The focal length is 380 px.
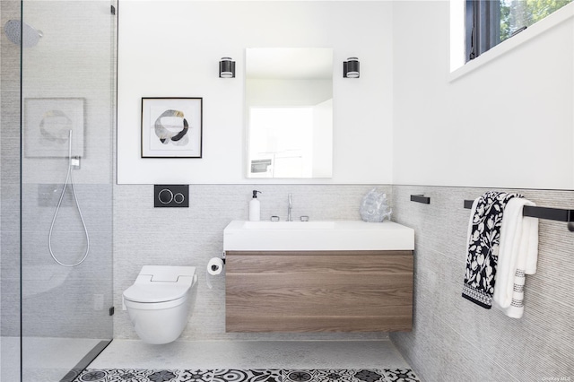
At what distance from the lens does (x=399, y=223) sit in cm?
246

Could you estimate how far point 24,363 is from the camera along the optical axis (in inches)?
68.9

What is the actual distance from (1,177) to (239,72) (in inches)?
59.4

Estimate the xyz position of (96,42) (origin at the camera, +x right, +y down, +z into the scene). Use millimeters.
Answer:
(-1172, -913, 2340)

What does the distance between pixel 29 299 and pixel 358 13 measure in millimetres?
2567

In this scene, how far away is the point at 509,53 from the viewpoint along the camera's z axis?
136cm

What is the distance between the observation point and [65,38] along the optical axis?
6.59 ft

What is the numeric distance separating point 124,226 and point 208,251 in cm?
60

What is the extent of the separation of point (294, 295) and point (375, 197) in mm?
875

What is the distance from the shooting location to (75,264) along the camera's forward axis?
84.4 inches

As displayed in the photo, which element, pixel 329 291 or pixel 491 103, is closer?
pixel 491 103

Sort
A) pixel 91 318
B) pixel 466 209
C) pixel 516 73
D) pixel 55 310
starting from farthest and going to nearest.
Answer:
pixel 91 318, pixel 55 310, pixel 466 209, pixel 516 73

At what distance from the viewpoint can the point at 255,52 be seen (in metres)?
2.59

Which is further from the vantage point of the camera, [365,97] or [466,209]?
[365,97]

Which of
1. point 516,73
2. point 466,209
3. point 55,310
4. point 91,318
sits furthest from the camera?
point 91,318

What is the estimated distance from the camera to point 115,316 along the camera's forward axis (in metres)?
2.62

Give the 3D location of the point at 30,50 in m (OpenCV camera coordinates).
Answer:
(-1.18, -0.64, 1.74)

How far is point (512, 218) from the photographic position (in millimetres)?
1184

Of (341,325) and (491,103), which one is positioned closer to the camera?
(491,103)

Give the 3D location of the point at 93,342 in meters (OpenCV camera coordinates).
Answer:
(-1.20, 0.94, 2.36)

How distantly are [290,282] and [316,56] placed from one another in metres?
1.52

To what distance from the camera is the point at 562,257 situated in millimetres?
1114

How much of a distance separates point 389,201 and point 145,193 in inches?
66.1
